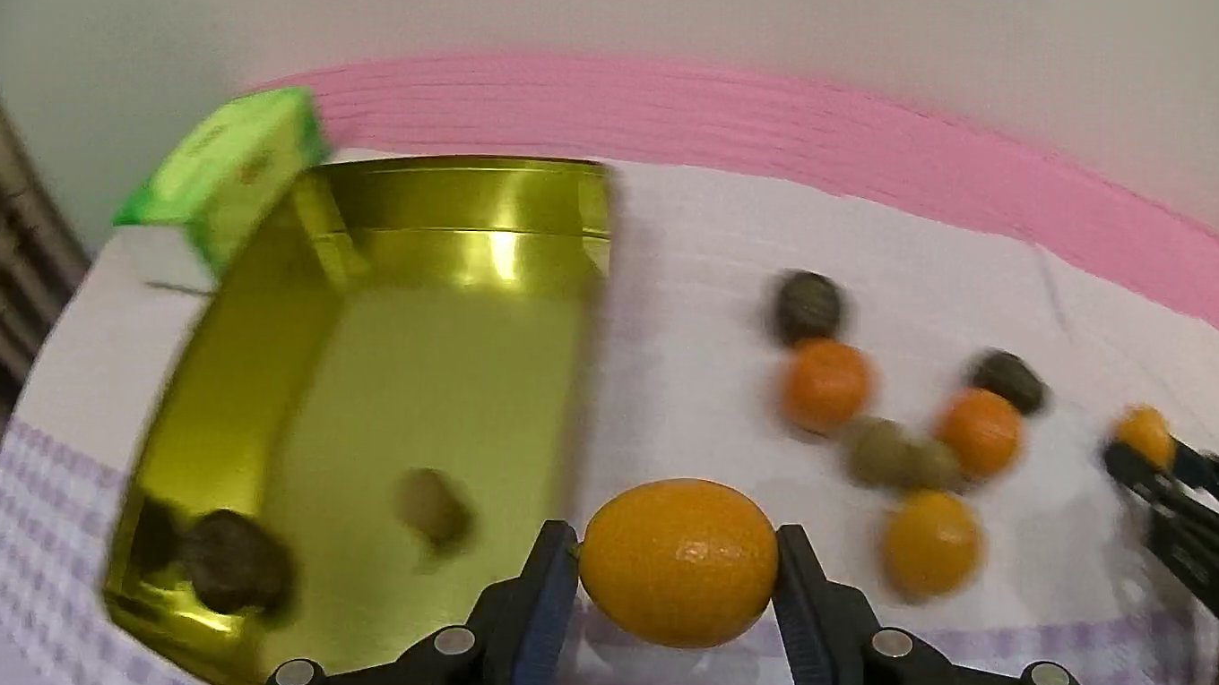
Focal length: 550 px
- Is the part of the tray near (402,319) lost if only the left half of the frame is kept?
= no
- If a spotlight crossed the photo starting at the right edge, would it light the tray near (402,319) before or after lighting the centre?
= after
